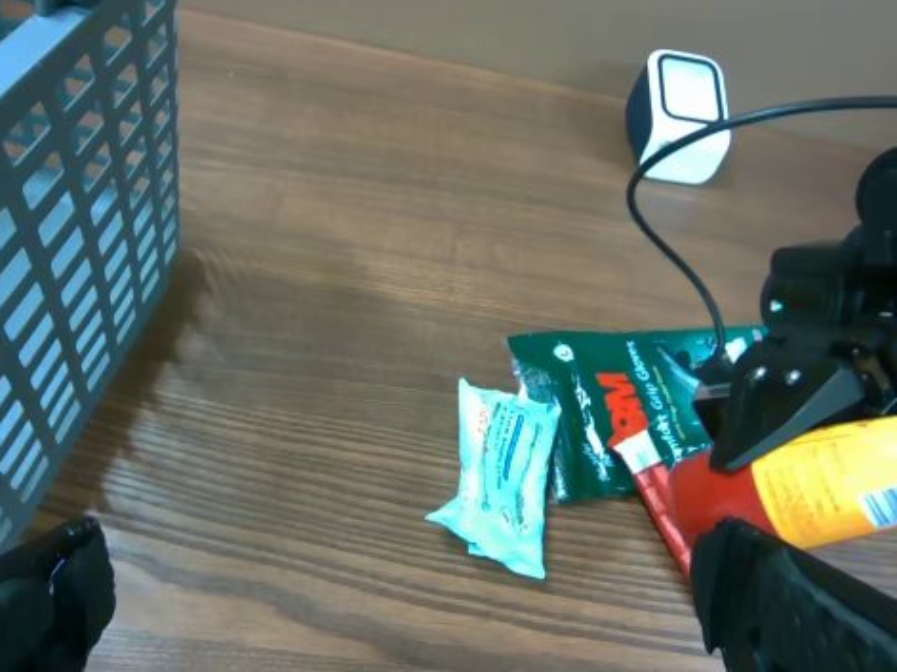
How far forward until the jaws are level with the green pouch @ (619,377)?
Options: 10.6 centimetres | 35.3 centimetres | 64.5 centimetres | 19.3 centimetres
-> 35.3 centimetres
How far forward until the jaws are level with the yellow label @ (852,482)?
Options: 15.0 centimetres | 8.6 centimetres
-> 15.0 centimetres
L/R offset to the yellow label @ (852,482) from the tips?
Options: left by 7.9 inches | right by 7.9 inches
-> right by 7.9 inches
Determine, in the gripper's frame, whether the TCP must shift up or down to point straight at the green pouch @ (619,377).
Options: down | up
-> down
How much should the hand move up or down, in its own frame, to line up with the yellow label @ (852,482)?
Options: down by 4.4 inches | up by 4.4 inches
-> down by 4.4 inches
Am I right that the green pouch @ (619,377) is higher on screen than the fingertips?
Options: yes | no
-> yes
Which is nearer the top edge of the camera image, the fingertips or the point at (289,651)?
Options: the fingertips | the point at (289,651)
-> the fingertips
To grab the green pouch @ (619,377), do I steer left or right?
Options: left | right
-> right
